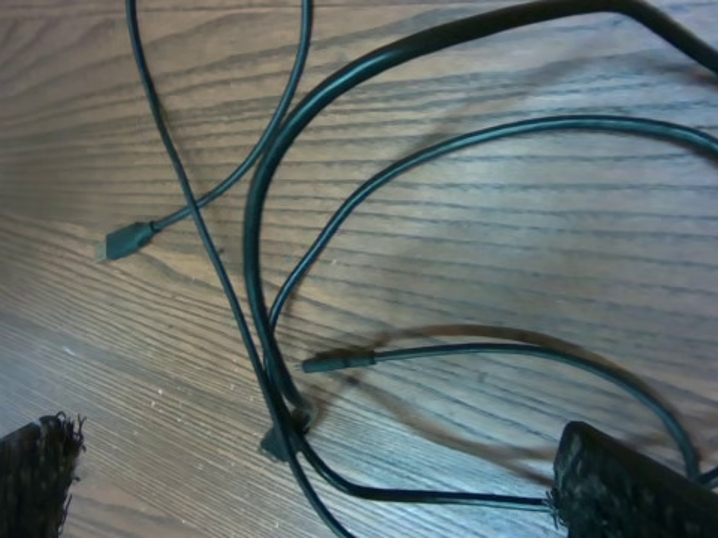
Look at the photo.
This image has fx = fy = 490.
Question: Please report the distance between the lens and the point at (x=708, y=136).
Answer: 163 mm

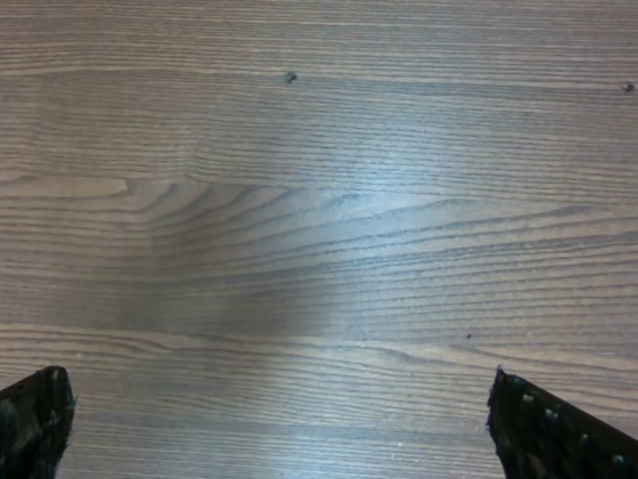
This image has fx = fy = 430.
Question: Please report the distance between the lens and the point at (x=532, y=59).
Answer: 359 mm

